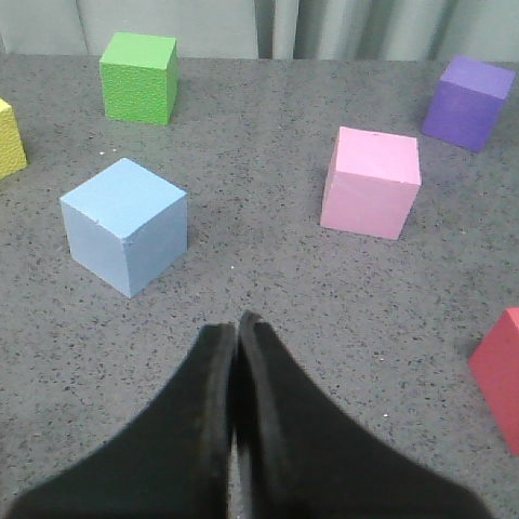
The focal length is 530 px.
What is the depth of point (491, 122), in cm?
49.3
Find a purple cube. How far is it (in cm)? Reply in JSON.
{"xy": [474, 87], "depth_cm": 48.6}
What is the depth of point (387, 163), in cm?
39.8
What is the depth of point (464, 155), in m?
0.512
